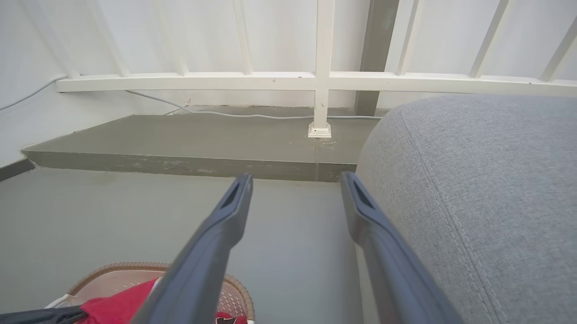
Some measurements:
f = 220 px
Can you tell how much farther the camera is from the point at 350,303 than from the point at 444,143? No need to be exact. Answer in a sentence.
The point at 350,303 is farther from the camera than the point at 444,143 by 17 centimeters.
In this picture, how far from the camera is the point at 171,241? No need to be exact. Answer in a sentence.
The camera sees the point at 171,241 at a depth of 51 centimeters.
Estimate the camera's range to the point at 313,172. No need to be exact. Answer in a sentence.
The depth of the point at 313,172 is 60 centimeters.
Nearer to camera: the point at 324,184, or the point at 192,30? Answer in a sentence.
The nearer to the camera, of the point at 324,184 and the point at 192,30, is the point at 324,184.
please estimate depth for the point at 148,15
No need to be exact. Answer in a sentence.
The range from the camera to the point at 148,15 is 72 centimeters.
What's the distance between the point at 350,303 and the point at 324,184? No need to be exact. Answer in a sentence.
The estimated distance from the point at 324,184 to the point at 350,303 is 30 centimeters.
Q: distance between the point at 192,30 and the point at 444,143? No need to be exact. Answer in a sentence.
The Euclidean distance from the point at 192,30 to the point at 444,143 measures 84 centimeters.
